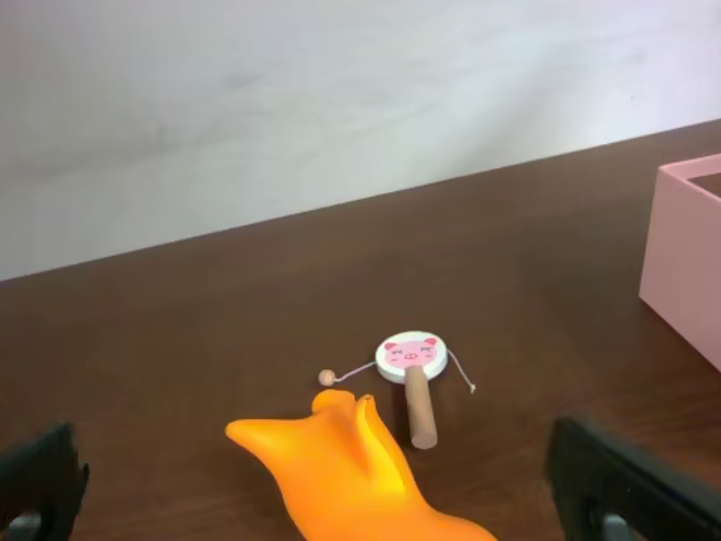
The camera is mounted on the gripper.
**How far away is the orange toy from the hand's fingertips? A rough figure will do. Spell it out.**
Six inches

